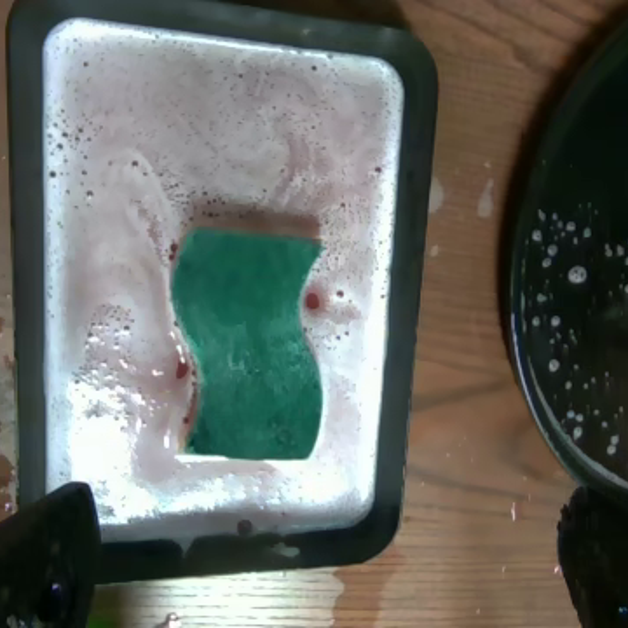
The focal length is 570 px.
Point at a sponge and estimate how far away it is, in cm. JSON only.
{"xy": [252, 341], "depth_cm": 27.7}
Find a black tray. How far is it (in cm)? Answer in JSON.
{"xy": [623, 332], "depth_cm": 35.8}
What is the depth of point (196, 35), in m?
0.265
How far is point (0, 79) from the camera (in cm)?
25.9
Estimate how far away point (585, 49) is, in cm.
32.7
